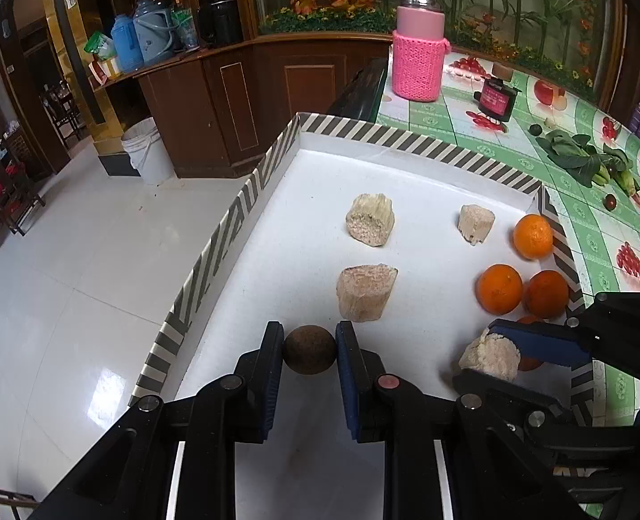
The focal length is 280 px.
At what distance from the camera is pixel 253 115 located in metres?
1.232

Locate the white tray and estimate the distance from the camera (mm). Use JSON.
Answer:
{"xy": [420, 180], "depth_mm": 210}

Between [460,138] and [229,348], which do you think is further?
[460,138]

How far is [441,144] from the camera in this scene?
18.8 centimetres

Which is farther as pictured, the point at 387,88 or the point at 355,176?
the point at 387,88

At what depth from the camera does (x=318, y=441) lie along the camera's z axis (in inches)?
4.25

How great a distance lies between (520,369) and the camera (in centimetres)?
11.4

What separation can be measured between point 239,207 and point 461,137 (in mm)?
278

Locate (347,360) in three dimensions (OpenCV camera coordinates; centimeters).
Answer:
(1.0, 3.5, 9.2)

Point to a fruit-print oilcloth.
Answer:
(599, 233)

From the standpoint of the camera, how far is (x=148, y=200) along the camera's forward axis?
139.2 cm

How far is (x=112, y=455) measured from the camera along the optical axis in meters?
0.041

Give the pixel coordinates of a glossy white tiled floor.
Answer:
[53, 287]

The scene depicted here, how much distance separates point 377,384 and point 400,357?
0.199 ft

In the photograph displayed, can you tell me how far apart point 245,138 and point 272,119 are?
17.0 centimetres

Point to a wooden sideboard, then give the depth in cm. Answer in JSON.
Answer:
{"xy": [241, 99], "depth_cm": 113.1}

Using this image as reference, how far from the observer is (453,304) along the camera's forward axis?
0.149 m

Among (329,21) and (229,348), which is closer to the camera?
(229,348)

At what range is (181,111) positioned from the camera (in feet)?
3.607

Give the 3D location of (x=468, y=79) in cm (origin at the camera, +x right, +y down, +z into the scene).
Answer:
(29.0, -34.3, 38.8)

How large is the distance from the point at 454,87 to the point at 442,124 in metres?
0.198
